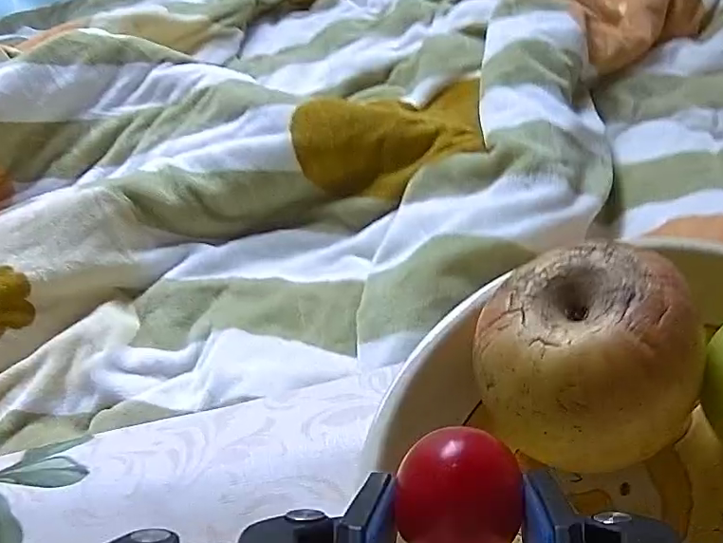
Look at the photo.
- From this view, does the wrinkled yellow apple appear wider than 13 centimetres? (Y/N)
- N
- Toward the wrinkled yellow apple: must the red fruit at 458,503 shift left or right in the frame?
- Right
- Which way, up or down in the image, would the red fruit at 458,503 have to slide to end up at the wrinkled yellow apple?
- Up
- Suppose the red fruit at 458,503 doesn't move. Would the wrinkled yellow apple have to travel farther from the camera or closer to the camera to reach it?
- Closer
